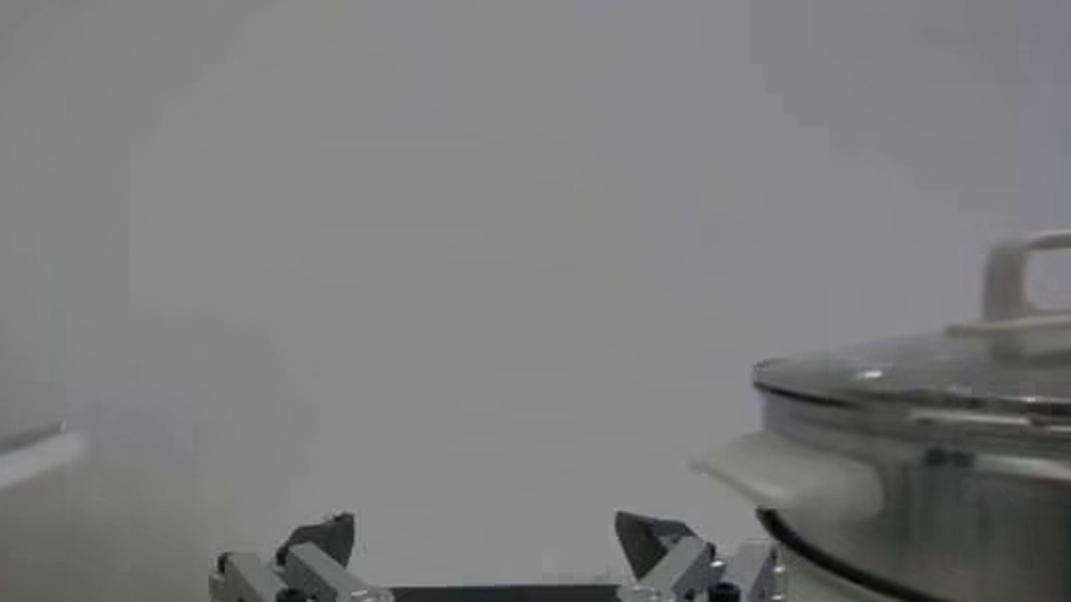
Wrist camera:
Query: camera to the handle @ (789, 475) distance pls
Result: About 27.3 centimeters from the camera.
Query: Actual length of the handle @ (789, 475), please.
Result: Somewhere around 7.7 centimeters.
